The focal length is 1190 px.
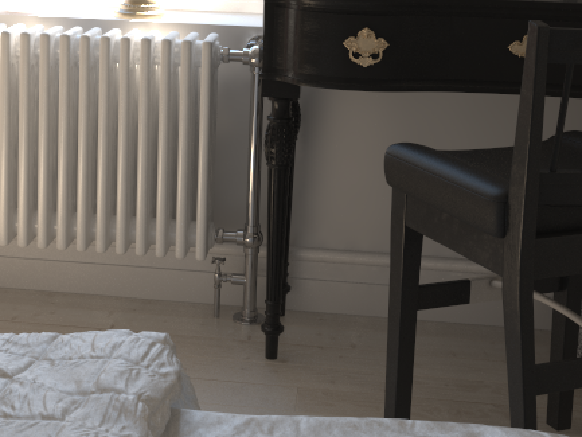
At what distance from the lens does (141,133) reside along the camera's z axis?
274 cm

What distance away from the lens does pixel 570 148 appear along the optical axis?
7.37ft

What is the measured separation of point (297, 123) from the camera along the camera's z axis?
2802 mm

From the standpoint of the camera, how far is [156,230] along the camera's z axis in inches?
110

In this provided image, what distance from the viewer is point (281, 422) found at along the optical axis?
1.32m

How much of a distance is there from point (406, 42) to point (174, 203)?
795 mm

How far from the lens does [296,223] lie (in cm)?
294

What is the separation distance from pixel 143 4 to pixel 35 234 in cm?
62

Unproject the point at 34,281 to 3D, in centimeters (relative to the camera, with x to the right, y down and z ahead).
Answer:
(-65, 16, 301)

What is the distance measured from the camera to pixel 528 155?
1.81m

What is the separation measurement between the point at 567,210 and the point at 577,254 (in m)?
0.07

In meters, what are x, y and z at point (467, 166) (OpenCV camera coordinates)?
(0.29, -0.09, 2.00)

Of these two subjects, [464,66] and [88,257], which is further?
[88,257]

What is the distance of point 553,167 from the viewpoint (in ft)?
6.07

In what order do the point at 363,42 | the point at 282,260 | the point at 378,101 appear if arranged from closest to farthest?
the point at 363,42, the point at 282,260, the point at 378,101

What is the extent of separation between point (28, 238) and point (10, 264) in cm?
20

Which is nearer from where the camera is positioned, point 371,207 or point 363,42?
point 363,42

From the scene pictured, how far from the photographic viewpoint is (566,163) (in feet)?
7.06

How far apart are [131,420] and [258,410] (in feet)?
4.27

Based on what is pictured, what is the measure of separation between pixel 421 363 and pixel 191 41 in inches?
34.5

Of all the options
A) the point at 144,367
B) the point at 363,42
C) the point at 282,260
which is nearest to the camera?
the point at 144,367

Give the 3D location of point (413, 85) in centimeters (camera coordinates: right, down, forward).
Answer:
(25, -27, 242)

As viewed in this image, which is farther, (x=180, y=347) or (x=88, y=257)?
(x=88, y=257)
